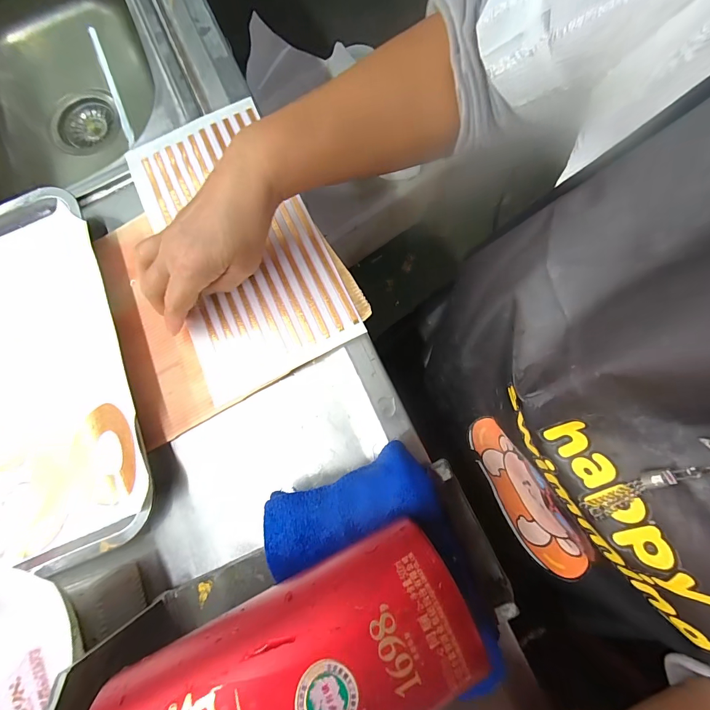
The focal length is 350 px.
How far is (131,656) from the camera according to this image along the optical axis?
225 mm

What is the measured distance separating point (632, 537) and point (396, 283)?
90.2 centimetres

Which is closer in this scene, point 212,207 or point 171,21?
point 212,207

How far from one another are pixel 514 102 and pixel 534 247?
4.67 inches

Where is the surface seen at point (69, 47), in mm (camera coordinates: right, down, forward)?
(-431, -464, 528)

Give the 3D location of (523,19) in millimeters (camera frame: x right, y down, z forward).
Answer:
(94, -187, 196)

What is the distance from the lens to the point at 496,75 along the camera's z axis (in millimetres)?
223

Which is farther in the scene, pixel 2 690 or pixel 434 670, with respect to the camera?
pixel 2 690

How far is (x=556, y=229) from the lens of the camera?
0.176m

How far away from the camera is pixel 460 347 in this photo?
10.51 inches

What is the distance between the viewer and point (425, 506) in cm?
22.7

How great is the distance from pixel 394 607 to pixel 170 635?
18.9 cm

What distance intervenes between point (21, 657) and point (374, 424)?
0.280 metres

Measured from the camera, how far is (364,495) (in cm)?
23.4

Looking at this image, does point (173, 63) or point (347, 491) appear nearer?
point (347, 491)

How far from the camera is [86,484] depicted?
0.306 meters

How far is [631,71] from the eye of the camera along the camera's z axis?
142 mm

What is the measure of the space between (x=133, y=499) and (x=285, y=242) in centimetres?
25.3

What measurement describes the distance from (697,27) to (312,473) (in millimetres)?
316

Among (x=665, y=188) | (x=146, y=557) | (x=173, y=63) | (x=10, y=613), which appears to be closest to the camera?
(x=665, y=188)

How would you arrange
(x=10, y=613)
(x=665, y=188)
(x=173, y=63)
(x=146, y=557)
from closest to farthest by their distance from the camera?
(x=665, y=188) → (x=10, y=613) → (x=146, y=557) → (x=173, y=63)

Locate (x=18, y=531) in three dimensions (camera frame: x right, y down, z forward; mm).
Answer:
(-292, 153, 303)

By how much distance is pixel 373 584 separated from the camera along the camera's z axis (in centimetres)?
17.5
